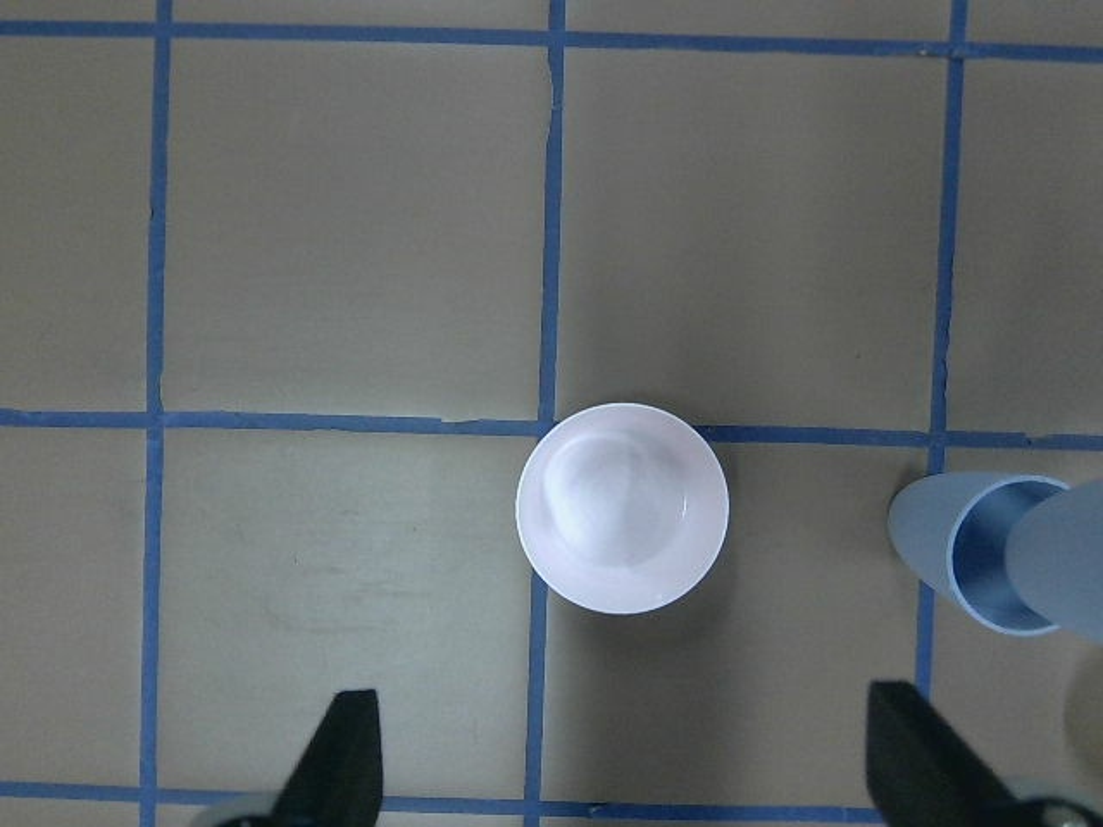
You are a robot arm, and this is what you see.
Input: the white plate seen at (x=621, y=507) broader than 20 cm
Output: no
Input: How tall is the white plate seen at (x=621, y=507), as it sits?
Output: 2.9 cm
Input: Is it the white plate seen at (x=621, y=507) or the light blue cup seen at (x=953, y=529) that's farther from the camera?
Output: the white plate
